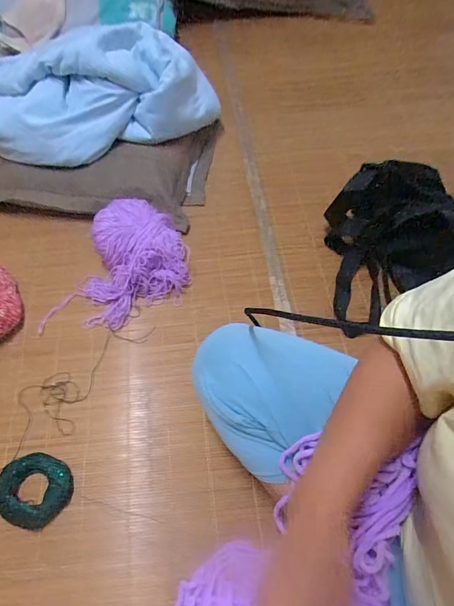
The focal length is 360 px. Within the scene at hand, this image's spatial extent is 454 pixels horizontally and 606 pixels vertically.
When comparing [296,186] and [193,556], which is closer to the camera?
[193,556]

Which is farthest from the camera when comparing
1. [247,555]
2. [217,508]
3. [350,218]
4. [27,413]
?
[350,218]

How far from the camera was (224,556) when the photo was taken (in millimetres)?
413

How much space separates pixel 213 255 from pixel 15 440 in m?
0.48

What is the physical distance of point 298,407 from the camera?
40.2cm

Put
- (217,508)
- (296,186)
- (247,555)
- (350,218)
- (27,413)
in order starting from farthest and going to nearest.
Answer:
(296,186) → (350,218) → (27,413) → (217,508) → (247,555)

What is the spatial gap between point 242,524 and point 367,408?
0.26 meters

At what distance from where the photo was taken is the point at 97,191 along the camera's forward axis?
2.435 feet

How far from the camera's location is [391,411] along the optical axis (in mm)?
334

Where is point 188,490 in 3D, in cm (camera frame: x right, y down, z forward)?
(-5.5, 26.6, 47.3)

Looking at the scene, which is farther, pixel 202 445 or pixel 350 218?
pixel 350 218

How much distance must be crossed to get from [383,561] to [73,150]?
0.81m

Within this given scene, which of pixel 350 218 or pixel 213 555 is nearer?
pixel 213 555

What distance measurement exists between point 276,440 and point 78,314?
1.364 feet

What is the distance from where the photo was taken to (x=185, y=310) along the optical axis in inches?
25.55

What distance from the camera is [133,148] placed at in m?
0.76

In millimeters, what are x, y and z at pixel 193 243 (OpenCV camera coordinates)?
(-73, -111, 729)

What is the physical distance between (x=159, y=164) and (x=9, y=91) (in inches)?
13.65

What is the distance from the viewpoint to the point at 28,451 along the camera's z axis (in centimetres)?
47.9

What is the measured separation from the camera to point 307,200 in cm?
85.8

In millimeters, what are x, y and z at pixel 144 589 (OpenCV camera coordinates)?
(-105, 364, 400)

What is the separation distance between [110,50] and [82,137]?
0.15 metres

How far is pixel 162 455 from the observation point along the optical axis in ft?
1.63
